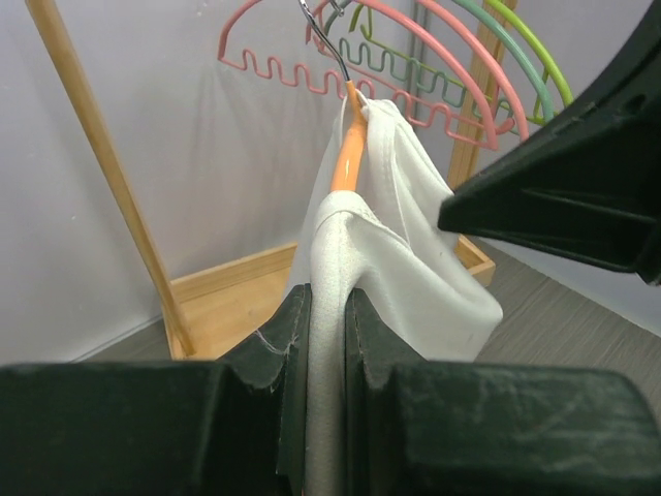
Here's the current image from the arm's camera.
[request] Give me the range from the camera to the point at (308, 165). Roughly is fine.
[reply] Around 82 cm
[request] Tell me which of the point at (495, 314) and the point at (509, 189) sits nearer to the lens.
[reply] The point at (509, 189)
[request] Which is closer to the camera if you compare the point at (410, 193) and the point at (52, 291)?
[reply] The point at (410, 193)
[request] In this image, is the point at (581, 180) over 10 cm away from the camera?
[reply] Yep
[request] How much distance lies between the point at (410, 193) and the point at (52, 291), point to point? Roughly is fine.
[reply] Around 62 cm
